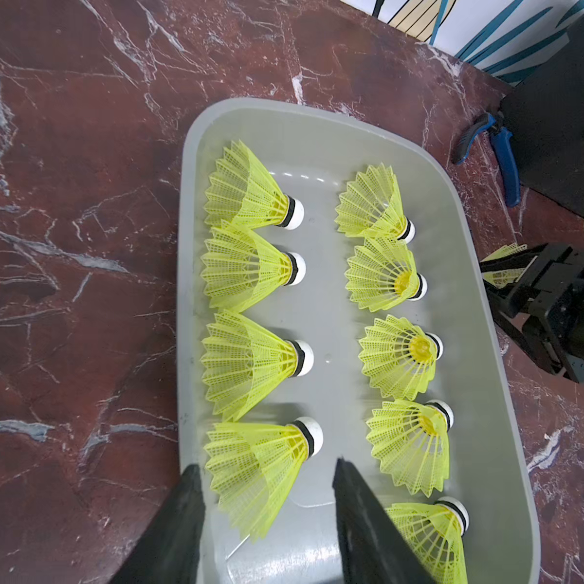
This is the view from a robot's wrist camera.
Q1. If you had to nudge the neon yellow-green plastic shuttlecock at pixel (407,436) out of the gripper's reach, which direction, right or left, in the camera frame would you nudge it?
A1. Right

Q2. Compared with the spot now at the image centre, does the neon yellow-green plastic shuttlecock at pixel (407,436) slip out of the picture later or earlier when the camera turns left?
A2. Earlier

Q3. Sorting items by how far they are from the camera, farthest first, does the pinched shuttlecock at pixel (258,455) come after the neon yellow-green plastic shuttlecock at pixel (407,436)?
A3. Yes

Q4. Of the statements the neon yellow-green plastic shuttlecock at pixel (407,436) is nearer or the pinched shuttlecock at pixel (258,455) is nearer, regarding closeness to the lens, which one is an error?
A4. The neon yellow-green plastic shuttlecock is nearer

